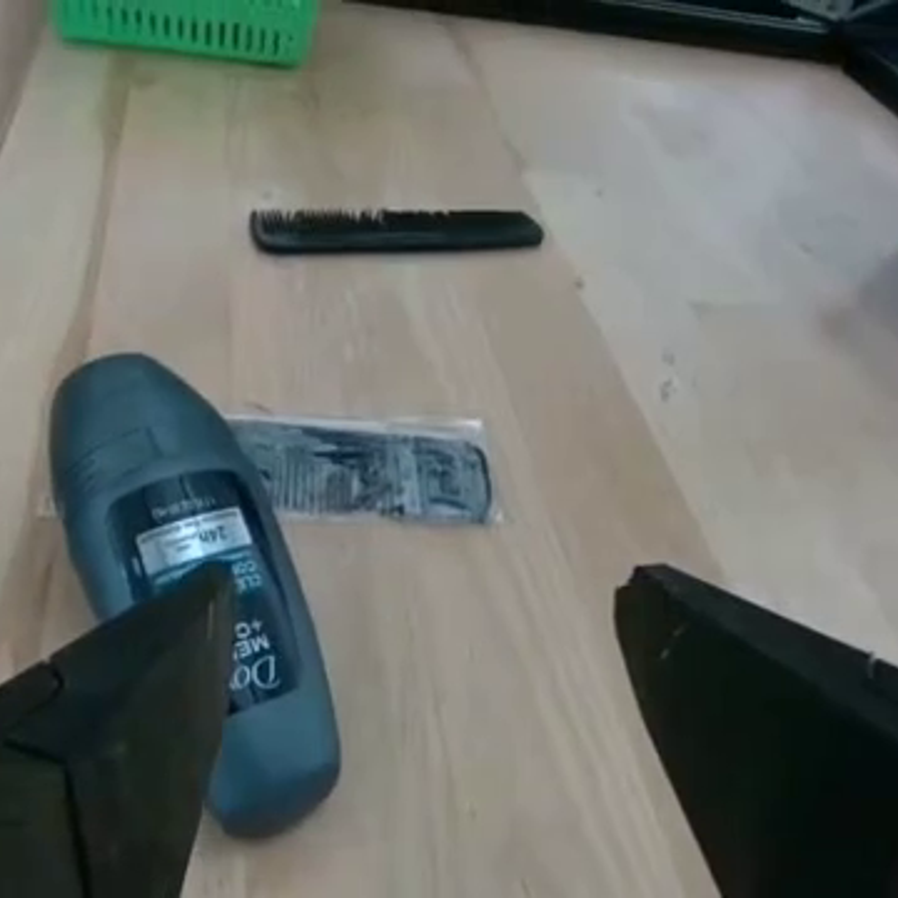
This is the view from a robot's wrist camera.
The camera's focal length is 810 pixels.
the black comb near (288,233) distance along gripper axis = 23 centimeters
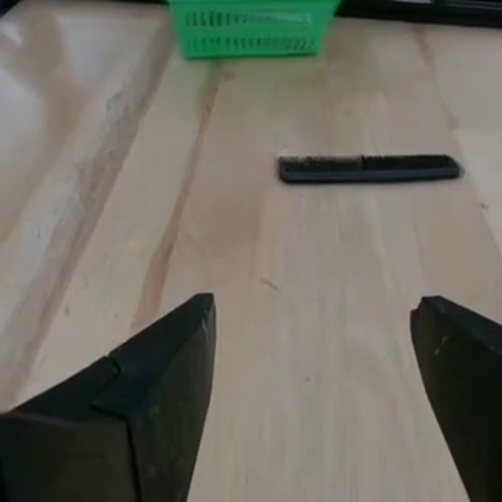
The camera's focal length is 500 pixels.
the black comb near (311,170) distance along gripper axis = 23 centimeters
